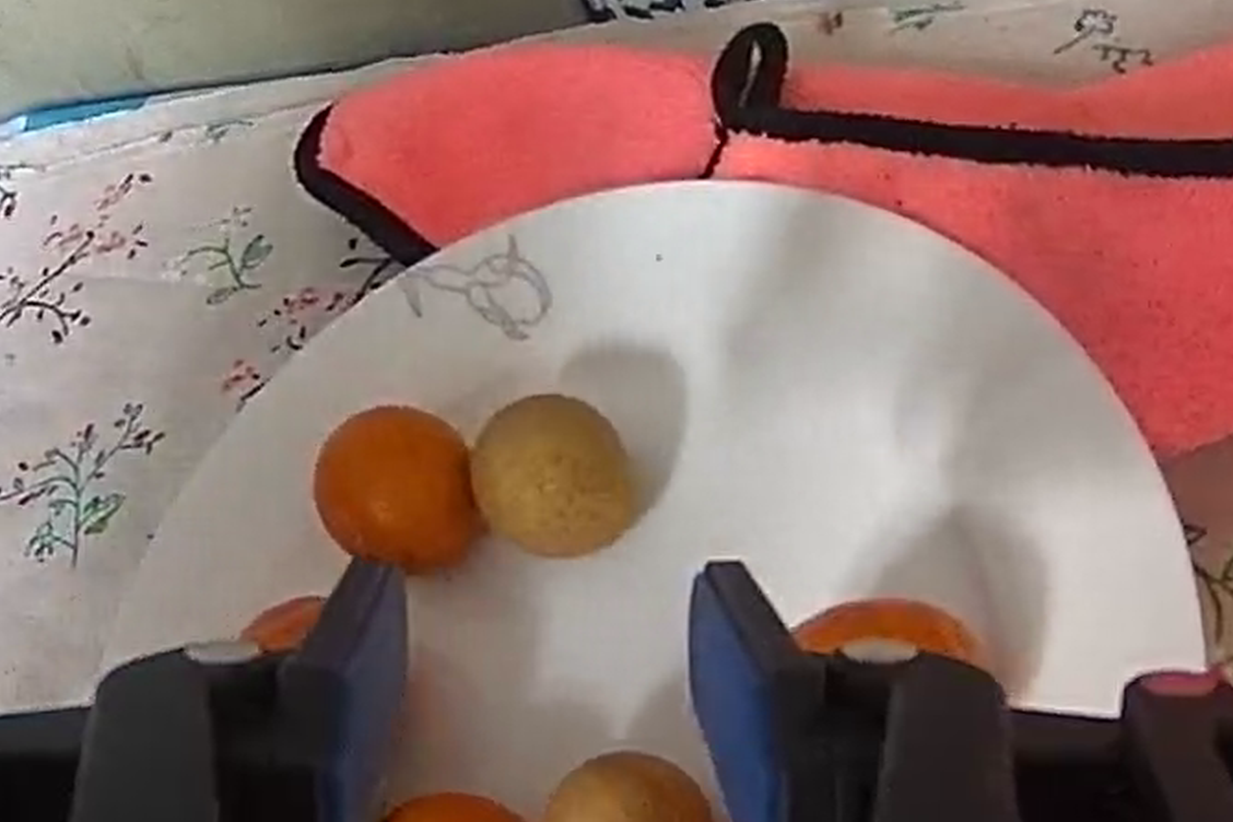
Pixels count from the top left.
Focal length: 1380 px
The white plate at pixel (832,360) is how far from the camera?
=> approximately 22.9 centimeters
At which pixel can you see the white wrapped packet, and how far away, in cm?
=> not in this picture
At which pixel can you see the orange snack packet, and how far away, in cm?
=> not in the image
